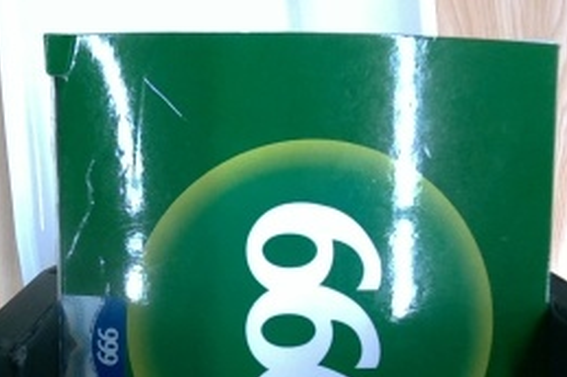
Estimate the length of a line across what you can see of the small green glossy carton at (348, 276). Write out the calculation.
Physical size ~ 7.7 cm
Opposite edges: (62, 276), (546, 276)
Apparent size = 546 - 62 = 484 px
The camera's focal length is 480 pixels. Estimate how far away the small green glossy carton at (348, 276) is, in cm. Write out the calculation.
Distance = focal length * physical size / apparent size = 480 * 7.7 / 484 = 7.6 cm
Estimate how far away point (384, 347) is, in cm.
7.5
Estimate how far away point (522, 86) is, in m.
0.07
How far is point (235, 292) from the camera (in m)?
0.07
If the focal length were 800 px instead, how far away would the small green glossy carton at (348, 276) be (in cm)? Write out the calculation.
Distance = focal length * physical size / apparent size = 800 * 7.7 / 484 = 12.7 cm
